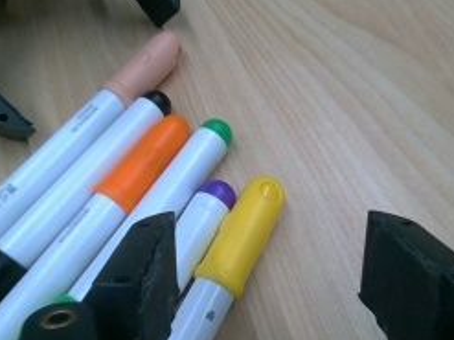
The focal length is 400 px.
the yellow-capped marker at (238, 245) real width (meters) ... 0.017
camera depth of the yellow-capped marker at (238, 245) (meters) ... 0.135
